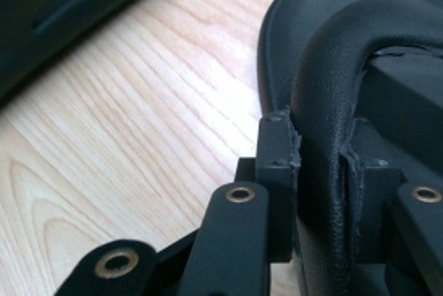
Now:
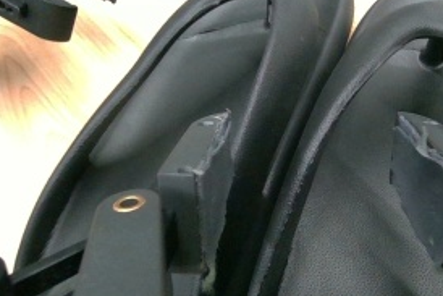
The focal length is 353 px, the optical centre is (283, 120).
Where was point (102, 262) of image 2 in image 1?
on the gripper
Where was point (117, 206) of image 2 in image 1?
on the gripper
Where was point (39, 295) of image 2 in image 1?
on the gripper
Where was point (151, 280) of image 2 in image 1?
on the gripper
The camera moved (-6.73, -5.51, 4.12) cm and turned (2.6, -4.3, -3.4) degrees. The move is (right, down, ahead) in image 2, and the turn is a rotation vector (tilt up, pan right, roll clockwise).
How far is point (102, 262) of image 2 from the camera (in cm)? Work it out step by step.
Match in image 1: it moves with the camera, so can't triangulate
Depth by eye: about 5.4 cm
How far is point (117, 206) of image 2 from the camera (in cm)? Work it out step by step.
Match in image 1: it moves with the camera, so can't triangulate
Depth by eye: about 6.7 cm
